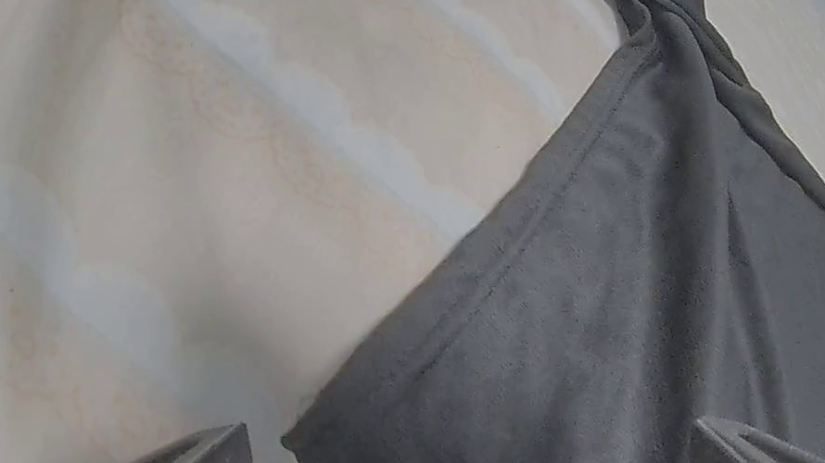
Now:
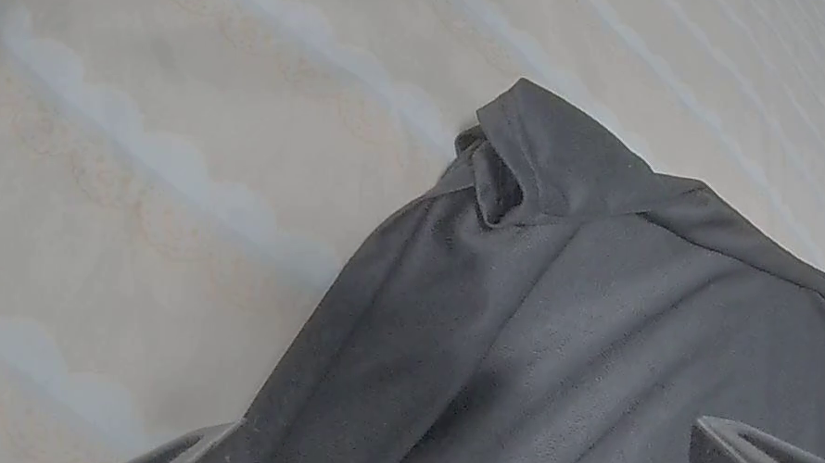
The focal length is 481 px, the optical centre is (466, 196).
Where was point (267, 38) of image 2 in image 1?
out of view
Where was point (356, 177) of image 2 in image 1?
out of view
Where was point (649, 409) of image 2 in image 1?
[737, 249]
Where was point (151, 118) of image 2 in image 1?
out of view
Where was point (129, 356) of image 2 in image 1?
[338, 64]
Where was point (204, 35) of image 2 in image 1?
out of view
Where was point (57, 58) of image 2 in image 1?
out of view
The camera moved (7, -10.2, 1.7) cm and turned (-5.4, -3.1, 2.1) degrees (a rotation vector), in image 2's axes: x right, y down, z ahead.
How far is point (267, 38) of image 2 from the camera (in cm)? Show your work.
Same point in image 1: out of view, so can't triangulate
Estimated depth ≈ 17.5 cm
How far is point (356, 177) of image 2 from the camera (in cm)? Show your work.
Same point in image 1: out of view, so can't triangulate
Estimated depth ≈ 17.8 cm
